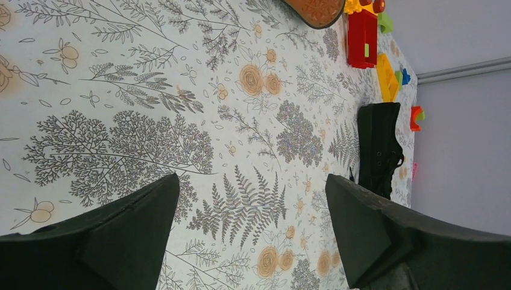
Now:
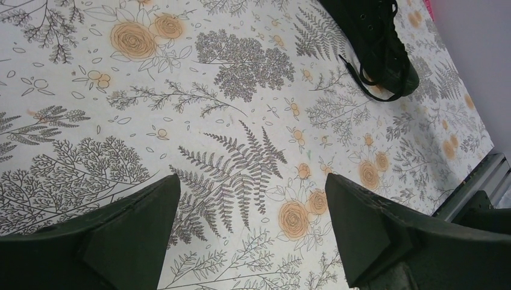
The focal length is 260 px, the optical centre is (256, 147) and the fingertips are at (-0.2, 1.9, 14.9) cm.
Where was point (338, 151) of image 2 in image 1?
[316, 232]
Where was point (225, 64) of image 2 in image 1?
[288, 129]
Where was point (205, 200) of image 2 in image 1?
[229, 211]
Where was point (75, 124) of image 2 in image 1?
[194, 110]
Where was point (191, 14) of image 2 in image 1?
[288, 85]
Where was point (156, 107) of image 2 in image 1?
[239, 130]
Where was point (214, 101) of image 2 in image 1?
[269, 149]
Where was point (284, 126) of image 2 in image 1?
[296, 193]
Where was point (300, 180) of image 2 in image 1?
[285, 237]
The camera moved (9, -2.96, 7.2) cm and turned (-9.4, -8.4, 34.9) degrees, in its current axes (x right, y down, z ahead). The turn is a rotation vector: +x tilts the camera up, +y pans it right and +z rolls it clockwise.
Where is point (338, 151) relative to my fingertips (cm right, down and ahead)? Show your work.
In image 1: (316, 232)
Lens distortion: small
Corrected for the turn = (316, 232) rotated by (9.4, 8.4, -34.9) degrees = (381, 131)
Disparity in x = 381 - 338 = 43 px
Pixels from centre = 381 - 256 = 125 px
Depth = (focal length · move right - pixels from centre · move ahead) / disparity = (260 · 9 - 125 · 7.2) / 43 = (2340 - 900) / 43 = 1440 / 43 = 33.5 cm
Right of the camera = (x - centre x) · depth / focal length = (338 - 256) · 33.5 / 260 = 10.6 cm
Down from the camera = (y - centre y) · depth / focal length = (151 - 147) · 33.5 / 260 = 0.5 cm
From the fingertips = (right, down, depth) - fingertips = (10.6, 0.5, 33.5) - (-0.2, 1.9, 14.9) = (10.8, -1.4, 18.6) cm
Would the fingertips close on that exact spot? no
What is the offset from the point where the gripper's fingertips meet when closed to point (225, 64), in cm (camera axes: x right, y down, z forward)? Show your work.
In image 1: (288, 129)
Lens distortion: small
Corrected for the turn = (288, 129) rotated by (9.4, 8.4, -34.9) degrees = (297, 59)
Disparity in x = 297 - 225 = 72 px
Pixels from centre = 297 - 256 = 41 px
Depth = (focal length · move right - pixels from centre · move ahead) / disparity = (260 · 9 - 41 · 7.2) / 72 = (2340 - 295.2) / 72 = 2044.8 / 72 = 28.4 cm
Right of the camera = (x - centre x) · depth / focal length = (225 - 256) · 28.4 / 260 = -3.4 cm
Down from the camera = (y - centre y) · depth / focal length = (64 - 147) · 28.4 / 260 = -9.1 cm
From the fingertips = (right, down, depth) - fingertips = (-3.4, -9.1, 28.4) - (-0.2, 1.9, 14.9) = (-3.2, -11.0, 13.5) cm
Would the fingertips close on that exact spot? no
